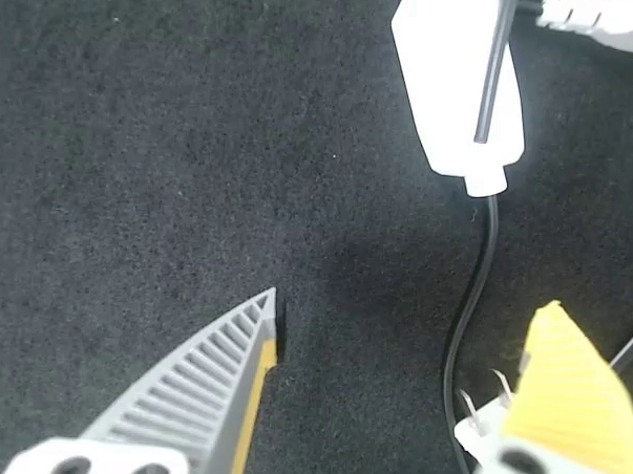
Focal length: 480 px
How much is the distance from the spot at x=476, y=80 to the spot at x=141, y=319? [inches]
About 4.7 in.
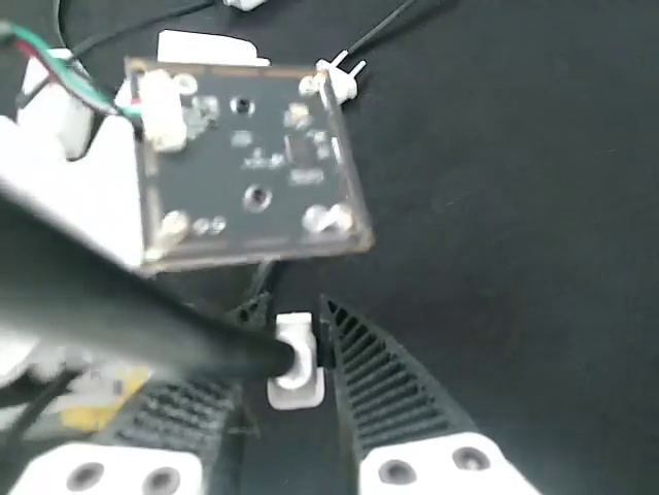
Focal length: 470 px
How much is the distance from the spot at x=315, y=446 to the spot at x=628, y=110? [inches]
About 9.1 in.
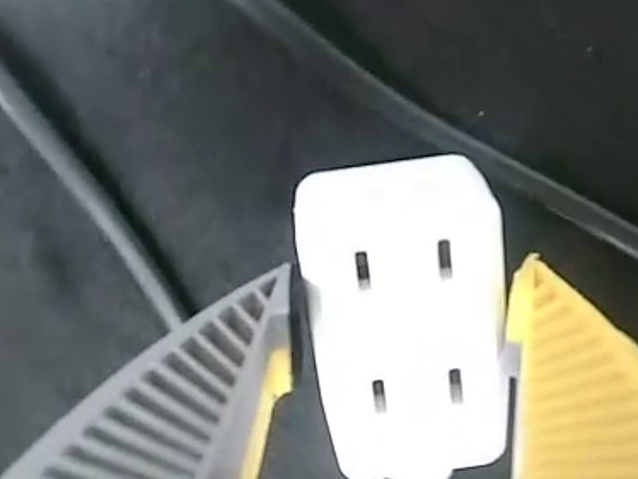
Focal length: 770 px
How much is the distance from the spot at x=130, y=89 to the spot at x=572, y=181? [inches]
About 3.0 in.
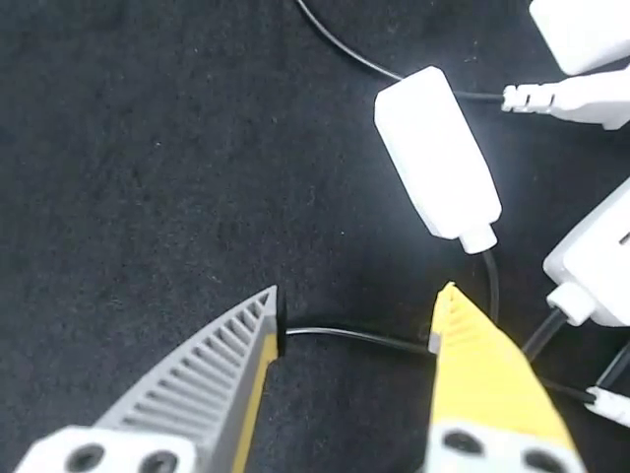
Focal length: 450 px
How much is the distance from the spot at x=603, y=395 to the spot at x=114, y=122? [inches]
About 7.4 in.
